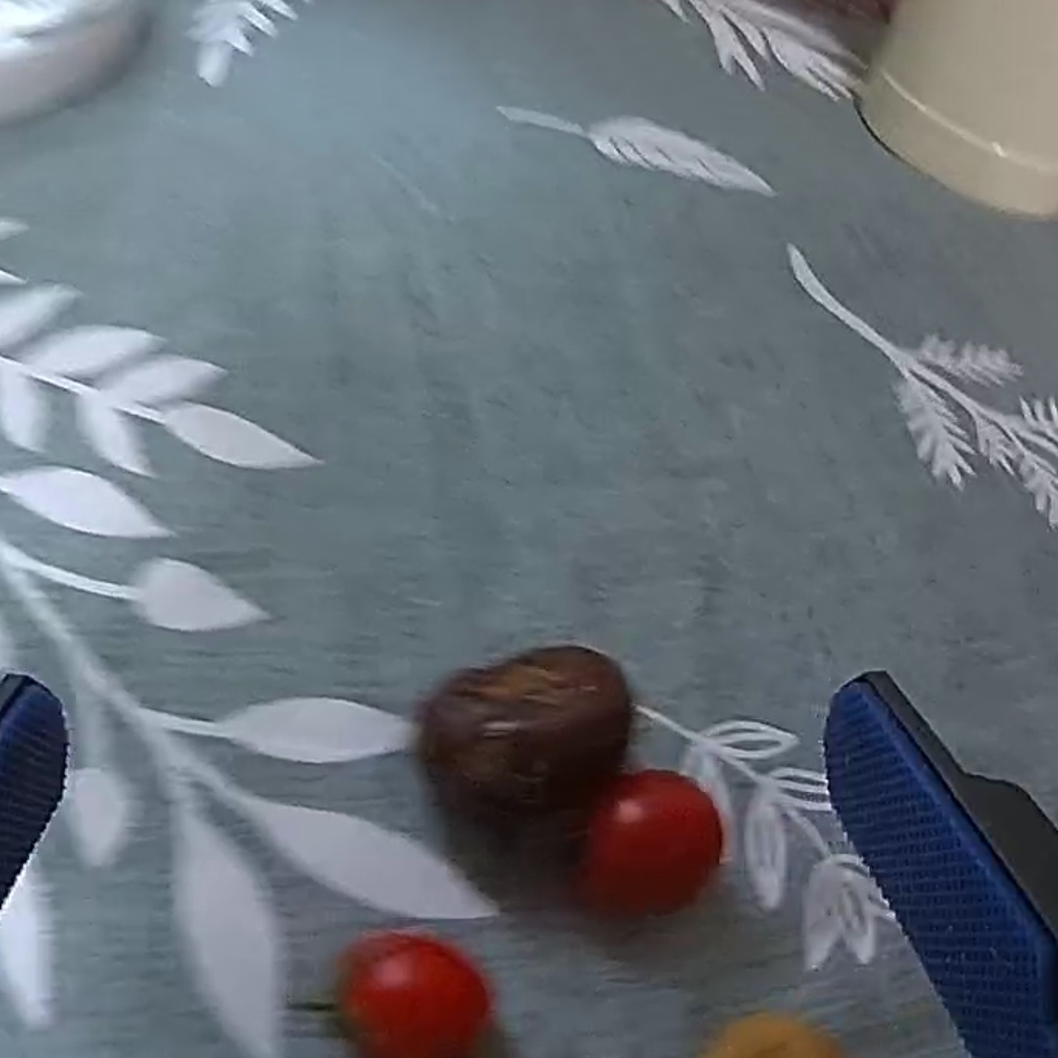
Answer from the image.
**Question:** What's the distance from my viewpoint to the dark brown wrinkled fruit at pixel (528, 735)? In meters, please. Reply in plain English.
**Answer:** From where the picture was taken, the dark brown wrinkled fruit at pixel (528, 735) is about 0.164 m away.

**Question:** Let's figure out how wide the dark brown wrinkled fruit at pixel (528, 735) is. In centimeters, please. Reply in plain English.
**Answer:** The estimated width of the dark brown wrinkled fruit at pixel (528, 735) is 4.0 cm.

